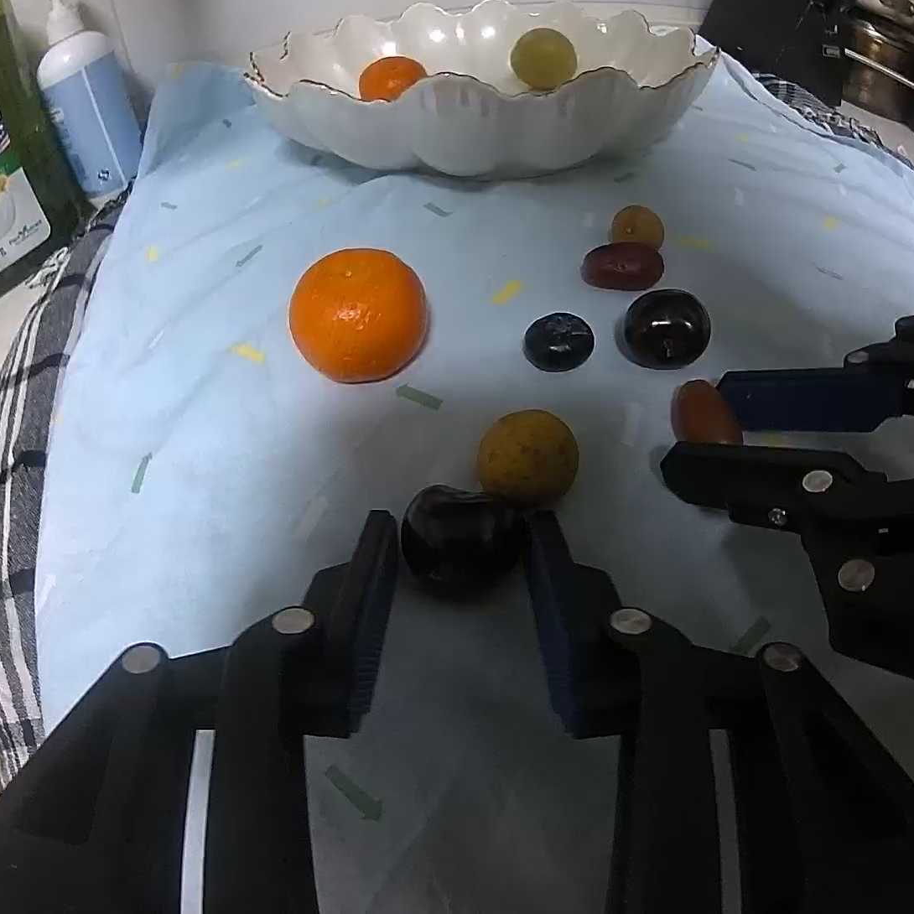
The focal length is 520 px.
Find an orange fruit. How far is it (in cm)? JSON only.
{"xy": [356, 306], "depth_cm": 14.8}
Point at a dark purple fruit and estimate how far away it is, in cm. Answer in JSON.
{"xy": [464, 541], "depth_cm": 11.0}
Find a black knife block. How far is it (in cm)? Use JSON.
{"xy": [790, 22], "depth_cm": 32.9}
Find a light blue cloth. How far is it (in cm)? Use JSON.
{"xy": [212, 473], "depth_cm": 14.3}
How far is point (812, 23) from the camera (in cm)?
31.3
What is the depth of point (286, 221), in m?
0.232
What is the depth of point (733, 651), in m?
0.103
